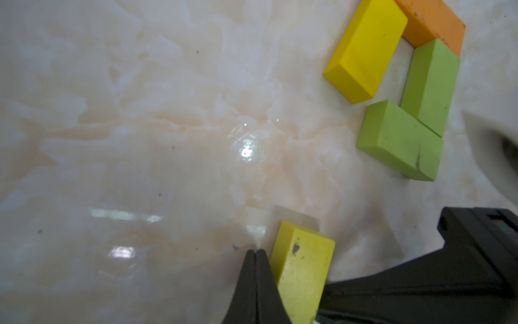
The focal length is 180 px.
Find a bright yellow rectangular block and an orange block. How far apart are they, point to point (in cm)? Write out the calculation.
Bright yellow rectangular block: at (360, 60), depth ≈ 10.3 cm
Orange block: at (434, 23), depth ≈ 12.6 cm
Gap in the image plane ≈ 7.4 cm
Depth gap = 12.6 − 10.3 = 2.3 cm
Straight-line distance = √(gap in the image plane² + depth gap²) = √(7.4² + 2.3²) = 7.7 cm
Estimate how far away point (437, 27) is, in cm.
12.7
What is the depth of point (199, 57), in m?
0.090
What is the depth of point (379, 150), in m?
0.112
